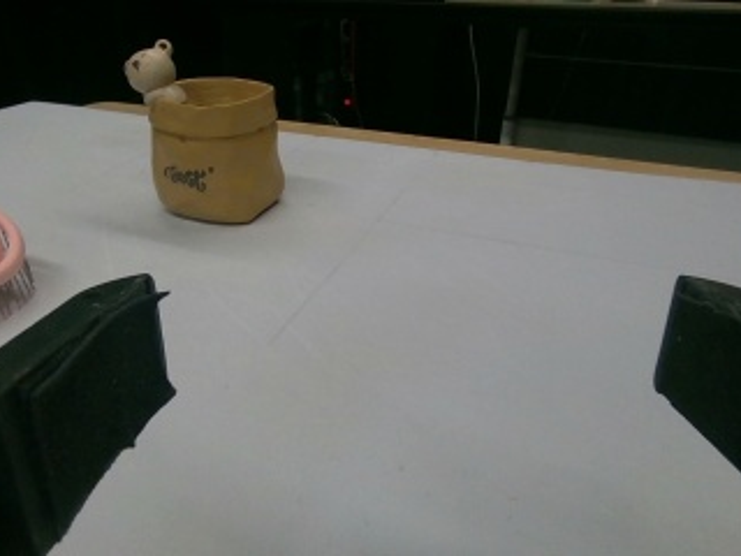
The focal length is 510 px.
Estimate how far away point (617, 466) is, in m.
0.170
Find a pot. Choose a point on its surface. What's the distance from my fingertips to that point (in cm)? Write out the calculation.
Where the fingertips would meet: at (406, 306), depth: about 11.2 cm
Pot: at (216, 151), depth: about 29.8 cm
Ahead = object depth - fingertip depth = 29.8 - 11.2 = 18.6 cm
Right of the fingertips: about -9.8 cm
Down from the fingertips: about -8.1 cm
Distance = sqrt(ahead^2 + right^2 + down^2) = sqrt(18.6^2 + (-9.8)^2 + (-8.1)^2) = 22.5 cm
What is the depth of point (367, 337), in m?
0.231
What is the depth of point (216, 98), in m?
0.342
